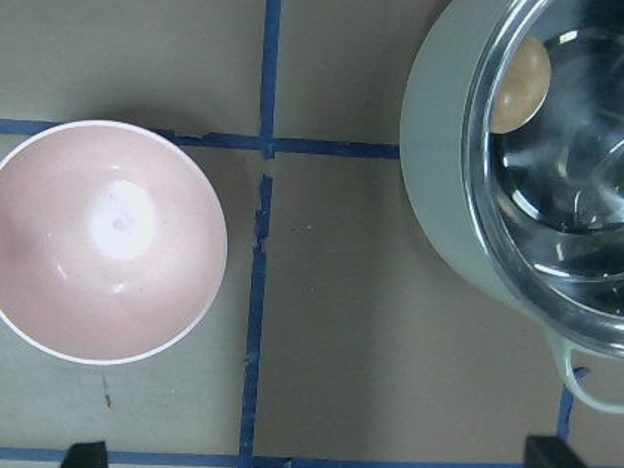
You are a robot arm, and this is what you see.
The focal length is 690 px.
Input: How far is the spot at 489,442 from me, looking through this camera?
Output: about 0.536 meters
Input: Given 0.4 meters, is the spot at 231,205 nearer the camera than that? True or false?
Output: false
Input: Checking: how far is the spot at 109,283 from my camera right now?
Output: about 0.459 meters
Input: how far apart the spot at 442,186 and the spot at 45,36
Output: about 0.270 meters
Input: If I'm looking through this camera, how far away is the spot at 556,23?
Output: about 0.426 meters
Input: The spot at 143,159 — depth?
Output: about 0.429 meters
